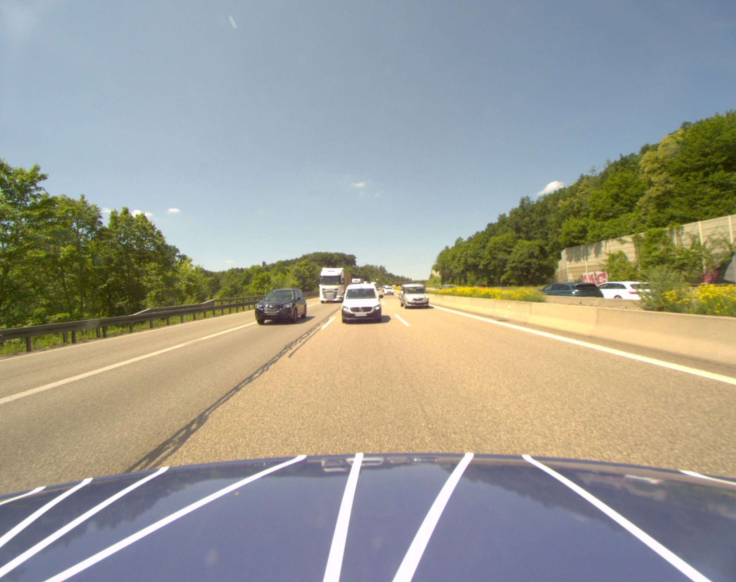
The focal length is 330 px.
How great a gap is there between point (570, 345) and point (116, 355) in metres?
12.4

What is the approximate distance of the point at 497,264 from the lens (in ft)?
236

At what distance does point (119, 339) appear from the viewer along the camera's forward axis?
12.6m

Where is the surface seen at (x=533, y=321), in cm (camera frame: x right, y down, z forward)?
(601, 113, 1204)

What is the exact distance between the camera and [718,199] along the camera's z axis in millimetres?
25957

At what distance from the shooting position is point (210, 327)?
15.3 meters

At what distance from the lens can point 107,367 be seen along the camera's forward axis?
7.57 metres

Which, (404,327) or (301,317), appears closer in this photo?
(404,327)

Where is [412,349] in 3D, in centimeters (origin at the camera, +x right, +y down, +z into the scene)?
(116, 155, 860)

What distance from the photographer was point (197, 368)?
714 cm

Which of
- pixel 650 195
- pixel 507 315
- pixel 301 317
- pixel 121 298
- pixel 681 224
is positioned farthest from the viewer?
pixel 650 195

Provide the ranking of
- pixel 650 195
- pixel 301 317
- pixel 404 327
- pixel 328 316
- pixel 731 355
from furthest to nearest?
pixel 650 195 > pixel 328 316 > pixel 301 317 > pixel 404 327 > pixel 731 355

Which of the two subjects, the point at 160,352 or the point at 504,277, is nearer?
the point at 160,352

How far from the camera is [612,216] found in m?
38.0

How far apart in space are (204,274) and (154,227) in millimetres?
7638

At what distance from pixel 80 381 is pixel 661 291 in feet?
42.0

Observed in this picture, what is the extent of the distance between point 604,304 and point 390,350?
8164 mm

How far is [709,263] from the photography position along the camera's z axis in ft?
83.0

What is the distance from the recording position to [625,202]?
1449 inches

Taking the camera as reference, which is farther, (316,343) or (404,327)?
(404,327)

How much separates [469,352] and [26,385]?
937cm

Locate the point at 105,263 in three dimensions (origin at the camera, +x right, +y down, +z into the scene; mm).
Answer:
(-21482, -2212, 25952)

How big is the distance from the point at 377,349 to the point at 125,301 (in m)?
28.4
